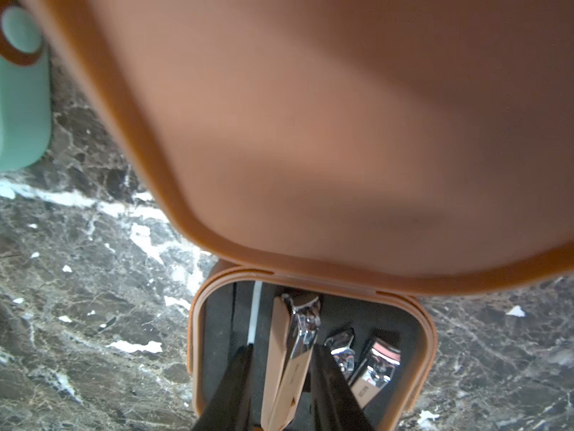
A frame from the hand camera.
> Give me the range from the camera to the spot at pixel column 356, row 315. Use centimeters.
10.7
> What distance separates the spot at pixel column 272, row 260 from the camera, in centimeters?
9.5
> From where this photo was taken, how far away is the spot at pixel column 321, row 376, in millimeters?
78
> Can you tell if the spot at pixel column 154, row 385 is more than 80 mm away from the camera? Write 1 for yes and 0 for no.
1
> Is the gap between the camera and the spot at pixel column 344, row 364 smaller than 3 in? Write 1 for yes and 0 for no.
0
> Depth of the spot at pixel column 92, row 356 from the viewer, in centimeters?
14.3
